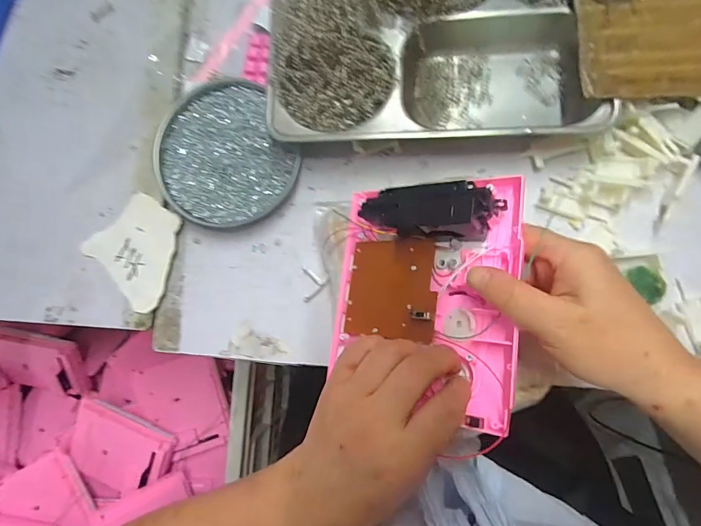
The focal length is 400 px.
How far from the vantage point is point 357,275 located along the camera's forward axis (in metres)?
0.316

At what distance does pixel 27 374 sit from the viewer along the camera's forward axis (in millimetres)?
730

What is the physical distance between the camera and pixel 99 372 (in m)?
0.753

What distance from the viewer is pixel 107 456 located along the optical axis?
0.620 metres

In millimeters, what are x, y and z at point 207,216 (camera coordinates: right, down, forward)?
(-133, -43, 371)

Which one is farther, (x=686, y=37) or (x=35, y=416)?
(x=35, y=416)

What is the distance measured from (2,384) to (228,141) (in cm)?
70.6

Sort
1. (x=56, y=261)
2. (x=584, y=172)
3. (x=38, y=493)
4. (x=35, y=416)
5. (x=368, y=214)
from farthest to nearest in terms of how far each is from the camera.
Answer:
(x=35, y=416) > (x=38, y=493) > (x=56, y=261) > (x=584, y=172) > (x=368, y=214)

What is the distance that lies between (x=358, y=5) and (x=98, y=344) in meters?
0.757

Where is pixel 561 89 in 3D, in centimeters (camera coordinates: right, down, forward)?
(18.5, -15.2, 35.5)

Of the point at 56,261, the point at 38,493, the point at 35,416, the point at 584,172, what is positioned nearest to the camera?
the point at 584,172

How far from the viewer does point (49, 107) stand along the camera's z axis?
1.350 ft

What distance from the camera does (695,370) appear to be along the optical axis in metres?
0.213

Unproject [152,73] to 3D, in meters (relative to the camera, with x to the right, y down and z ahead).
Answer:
(-0.195, -0.187, 0.398)

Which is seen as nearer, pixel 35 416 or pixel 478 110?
pixel 478 110

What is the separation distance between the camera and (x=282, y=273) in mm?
371

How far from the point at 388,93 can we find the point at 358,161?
0.214ft

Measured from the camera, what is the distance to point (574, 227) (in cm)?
34.9

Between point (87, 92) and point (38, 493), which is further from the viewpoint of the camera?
point (38, 493)

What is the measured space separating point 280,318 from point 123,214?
7.43 inches

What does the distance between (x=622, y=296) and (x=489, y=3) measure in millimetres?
276

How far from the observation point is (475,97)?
36.3cm

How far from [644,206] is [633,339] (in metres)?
0.192
